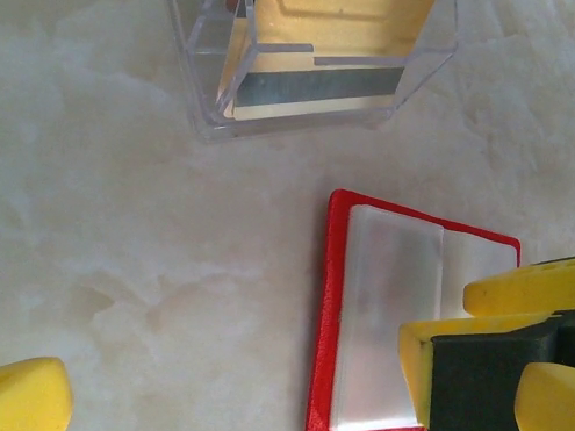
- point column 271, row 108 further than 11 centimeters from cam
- yes
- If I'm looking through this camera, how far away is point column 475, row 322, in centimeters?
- It's roughly 15.9 centimeters from the lens.
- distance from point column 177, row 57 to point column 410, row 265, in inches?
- Best guess: 5.4 inches.
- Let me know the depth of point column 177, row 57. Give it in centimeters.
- It's roughly 16.9 centimeters from the lens.
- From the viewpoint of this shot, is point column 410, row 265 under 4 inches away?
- no
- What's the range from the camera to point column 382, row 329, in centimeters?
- Roughly 20.5 centimeters from the viewpoint.
